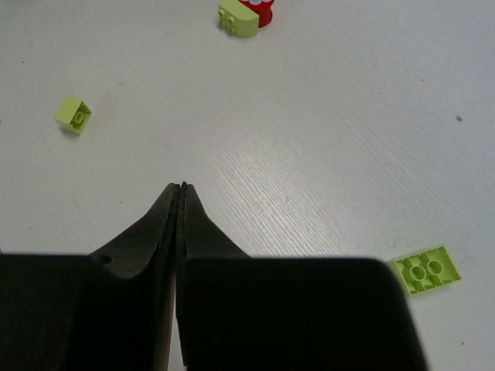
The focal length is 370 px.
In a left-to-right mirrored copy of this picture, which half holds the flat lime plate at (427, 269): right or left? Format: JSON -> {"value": "left"}
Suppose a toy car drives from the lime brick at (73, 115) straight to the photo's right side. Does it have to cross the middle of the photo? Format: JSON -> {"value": "yes"}
